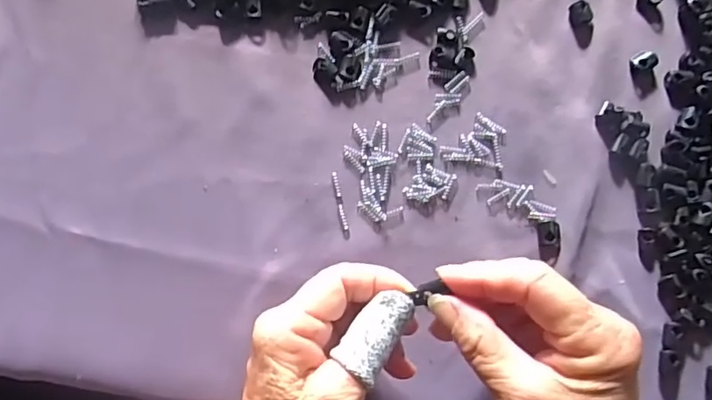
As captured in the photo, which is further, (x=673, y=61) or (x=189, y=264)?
(x=673, y=61)

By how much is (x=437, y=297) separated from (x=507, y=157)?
0.122 meters

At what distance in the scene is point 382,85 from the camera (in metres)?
0.342

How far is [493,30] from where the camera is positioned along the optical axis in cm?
34.9

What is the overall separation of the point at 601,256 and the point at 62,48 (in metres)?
0.352

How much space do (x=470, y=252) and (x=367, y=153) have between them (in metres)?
0.085

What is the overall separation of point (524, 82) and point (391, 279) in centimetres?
16.0

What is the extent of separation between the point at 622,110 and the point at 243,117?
228mm

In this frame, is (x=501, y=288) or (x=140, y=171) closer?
(x=501, y=288)

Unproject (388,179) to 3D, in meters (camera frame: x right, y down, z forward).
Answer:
(0.019, -0.012, 0.332)

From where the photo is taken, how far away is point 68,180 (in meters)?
0.325

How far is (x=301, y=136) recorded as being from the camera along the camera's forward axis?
335mm

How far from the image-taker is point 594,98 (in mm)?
345

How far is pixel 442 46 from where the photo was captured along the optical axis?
1.126 feet

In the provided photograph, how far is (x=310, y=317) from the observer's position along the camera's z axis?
0.833 feet

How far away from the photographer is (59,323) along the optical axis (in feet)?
1.014

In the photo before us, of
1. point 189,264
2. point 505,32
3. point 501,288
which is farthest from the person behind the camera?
point 505,32

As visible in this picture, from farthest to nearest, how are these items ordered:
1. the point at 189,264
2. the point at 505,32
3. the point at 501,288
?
1. the point at 505,32
2. the point at 189,264
3. the point at 501,288

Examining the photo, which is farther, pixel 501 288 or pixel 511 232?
pixel 511 232

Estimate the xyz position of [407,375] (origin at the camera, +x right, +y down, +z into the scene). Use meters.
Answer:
(0.027, 0.092, 0.289)

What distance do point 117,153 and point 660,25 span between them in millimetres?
348

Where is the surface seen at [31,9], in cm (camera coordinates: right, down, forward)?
(-20.3, -11.9, 33.9)

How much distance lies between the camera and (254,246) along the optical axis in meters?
0.322
